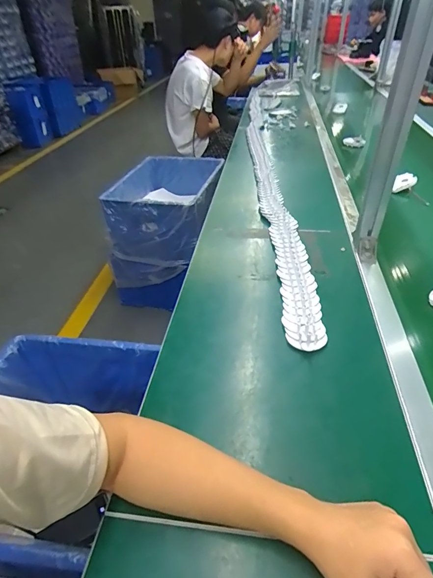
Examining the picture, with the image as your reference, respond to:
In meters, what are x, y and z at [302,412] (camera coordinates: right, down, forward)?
(0.117, 0.168, 0.482)

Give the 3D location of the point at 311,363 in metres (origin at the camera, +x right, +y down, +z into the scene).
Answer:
(0.148, 0.116, 0.552)

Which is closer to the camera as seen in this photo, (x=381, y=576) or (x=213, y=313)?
(x=381, y=576)

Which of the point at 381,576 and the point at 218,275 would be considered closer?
the point at 381,576

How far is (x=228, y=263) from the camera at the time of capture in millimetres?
774

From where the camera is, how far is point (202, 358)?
55.9 centimetres

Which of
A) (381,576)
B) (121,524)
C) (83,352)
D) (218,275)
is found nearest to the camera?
(381,576)

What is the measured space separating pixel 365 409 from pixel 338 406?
3.5 centimetres

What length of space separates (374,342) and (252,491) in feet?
1.072

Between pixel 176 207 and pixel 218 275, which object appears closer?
pixel 218 275

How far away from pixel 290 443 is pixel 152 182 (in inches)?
61.28

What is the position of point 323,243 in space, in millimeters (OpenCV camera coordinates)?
(248, -106, 820)

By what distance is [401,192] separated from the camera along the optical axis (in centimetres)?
105.1

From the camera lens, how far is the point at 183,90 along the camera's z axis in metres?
1.762

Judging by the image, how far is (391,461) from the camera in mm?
421

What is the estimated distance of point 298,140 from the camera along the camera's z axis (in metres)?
1.485

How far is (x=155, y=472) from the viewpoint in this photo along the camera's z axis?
0.354 meters

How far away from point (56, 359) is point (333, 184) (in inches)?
35.62

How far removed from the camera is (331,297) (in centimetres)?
66.2

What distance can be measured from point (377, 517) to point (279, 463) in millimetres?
126

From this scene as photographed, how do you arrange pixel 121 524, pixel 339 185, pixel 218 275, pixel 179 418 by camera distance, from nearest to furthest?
pixel 121 524 → pixel 179 418 → pixel 218 275 → pixel 339 185

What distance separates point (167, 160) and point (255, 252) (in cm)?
116.8

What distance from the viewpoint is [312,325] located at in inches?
22.84
